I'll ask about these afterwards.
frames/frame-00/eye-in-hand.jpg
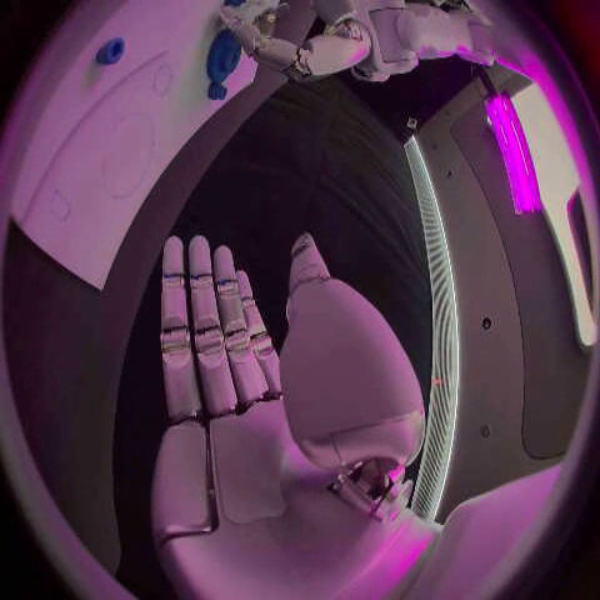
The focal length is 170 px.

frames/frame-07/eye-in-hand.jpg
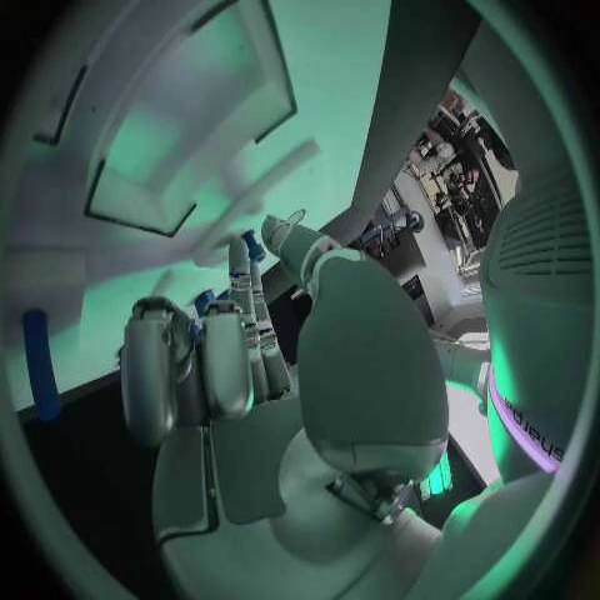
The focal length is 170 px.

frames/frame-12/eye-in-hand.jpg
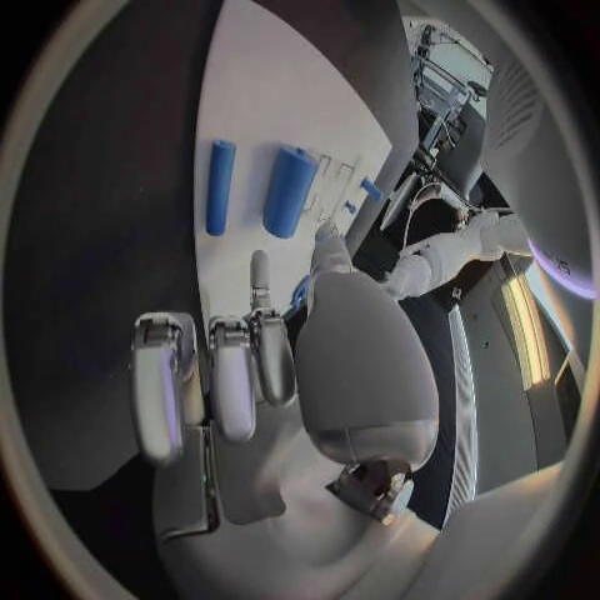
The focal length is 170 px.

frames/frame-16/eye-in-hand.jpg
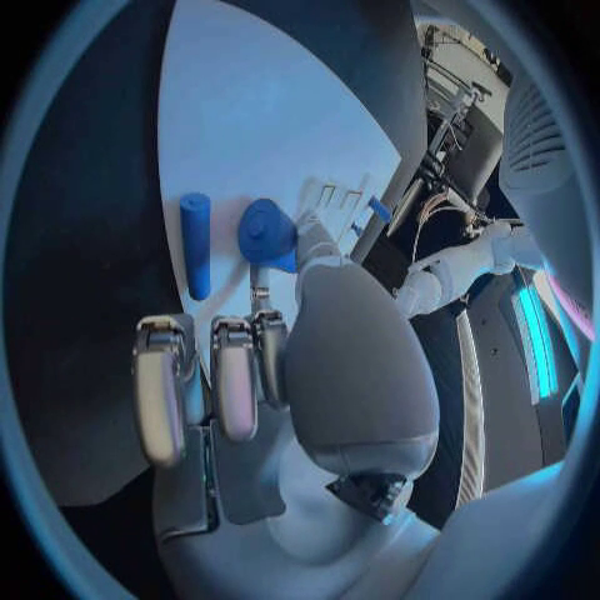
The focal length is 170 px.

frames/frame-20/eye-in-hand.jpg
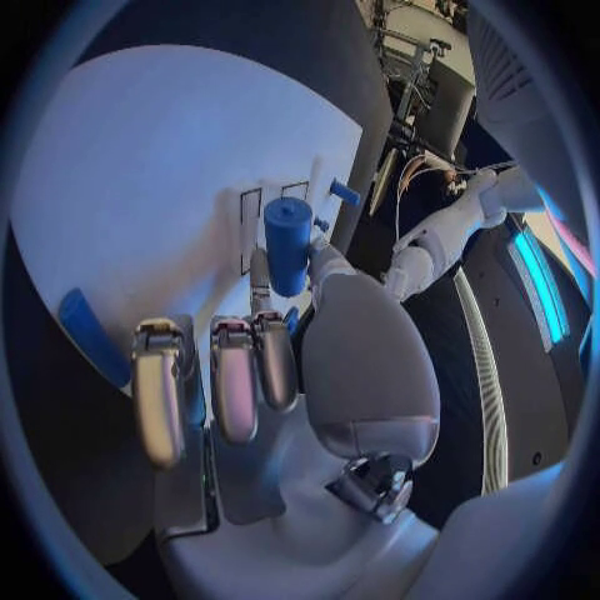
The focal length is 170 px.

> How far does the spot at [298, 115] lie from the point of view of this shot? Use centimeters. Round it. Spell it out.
Eleven centimetres.
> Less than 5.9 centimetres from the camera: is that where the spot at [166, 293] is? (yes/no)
No.
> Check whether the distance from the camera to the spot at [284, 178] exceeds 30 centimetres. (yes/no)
No.
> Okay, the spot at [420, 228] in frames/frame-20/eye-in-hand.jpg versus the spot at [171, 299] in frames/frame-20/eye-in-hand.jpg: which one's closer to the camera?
The spot at [171, 299] in frames/frame-20/eye-in-hand.jpg.
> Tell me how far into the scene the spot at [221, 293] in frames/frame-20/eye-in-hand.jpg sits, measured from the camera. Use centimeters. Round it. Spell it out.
Fourteen centimetres.
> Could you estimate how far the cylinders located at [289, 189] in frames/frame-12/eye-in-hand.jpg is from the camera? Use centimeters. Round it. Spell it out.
Twelve centimetres.
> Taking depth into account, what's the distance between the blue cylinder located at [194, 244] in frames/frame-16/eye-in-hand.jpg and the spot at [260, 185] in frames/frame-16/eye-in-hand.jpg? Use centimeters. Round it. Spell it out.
Five centimetres.
